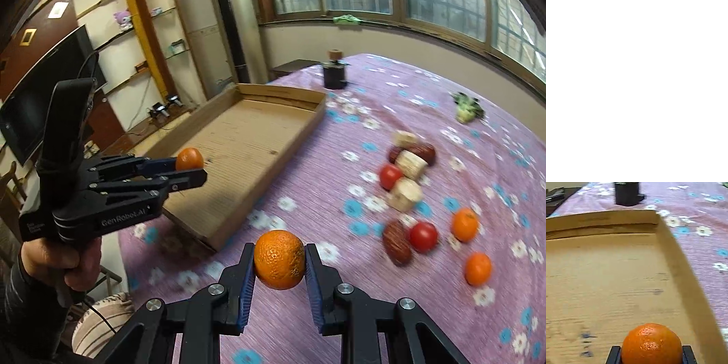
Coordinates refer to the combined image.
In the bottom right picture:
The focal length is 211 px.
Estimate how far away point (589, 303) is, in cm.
21.9
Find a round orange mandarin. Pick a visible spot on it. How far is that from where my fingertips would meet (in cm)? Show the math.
Where the fingertips would meet: at (650, 352), depth ~ 13.1 cm
Round orange mandarin: at (651, 353), depth ~ 10.3 cm
Forward = object depth - fingertip depth = 10.3 - 13.1 = -2.8 cm
Right of the fingertips ~ 0.1 cm
Down from the fingertips ~ -0.7 cm
Straight-line distance = sqrt(forward**2 + right**2 + down**2) = sqrt((-2.8)**2 + 0.1**2 + (-0.7)**2) = 2.9 cm
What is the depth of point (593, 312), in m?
0.211
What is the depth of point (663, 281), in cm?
25.4
